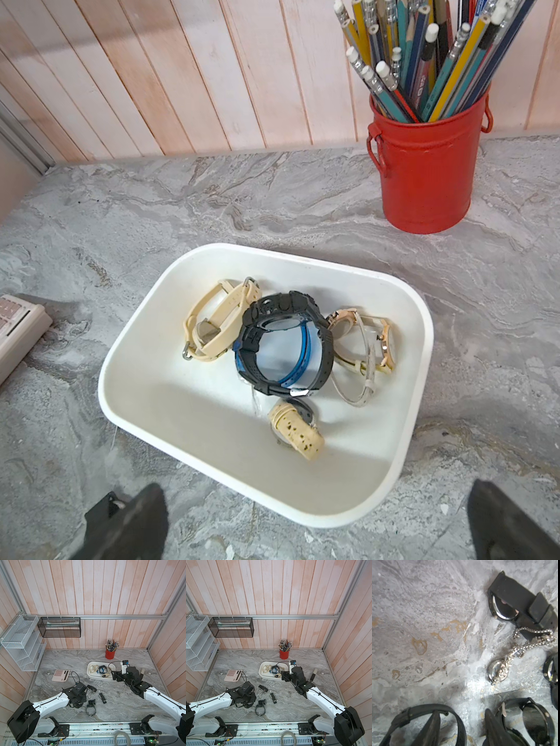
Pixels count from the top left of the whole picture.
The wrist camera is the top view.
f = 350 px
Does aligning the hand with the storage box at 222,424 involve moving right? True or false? False.
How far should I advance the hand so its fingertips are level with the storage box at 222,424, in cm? Roughly 17 centimetres.
